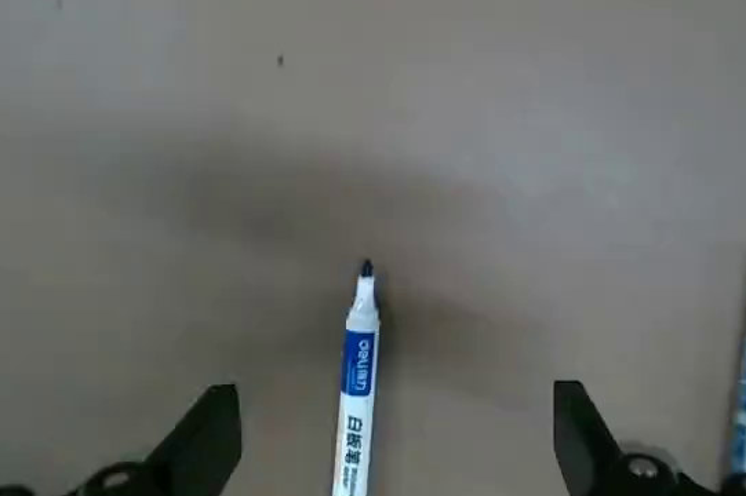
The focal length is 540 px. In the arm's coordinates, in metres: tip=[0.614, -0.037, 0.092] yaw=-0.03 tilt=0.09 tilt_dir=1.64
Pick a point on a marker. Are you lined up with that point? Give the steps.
Marker: at (356, 405)
Going straight down, the gripper lands at: (414, 316)
Offset right in the picture ≈ -0.025 m
Offset up in the picture ≈ -0.037 m
Picture right, in the arm's axes = (cos(yaw), sin(yaw)) = (cos(-0.03), sin(-0.03)) = (1.000, -0.030)
Picture up, in the arm's axes = (-sin(yaw), cos(yaw)) = (0.030, 1.000)
Move = offset right * picture right + offset up * picture up = -0.025 * (1.000, -0.030) + (-0.037) * (0.030, 1.000) = (-0.026, -0.036) m
Goal = tip + move = (0.614, -0.037) + (-0.026, -0.036) = (0.588, -0.073) m
Distance to move = sqrt((-0.026)^2 + (-0.036)^2) = 0.044 m
Lined up (within 0.02 m)? 0.044 >= 0.02, so no
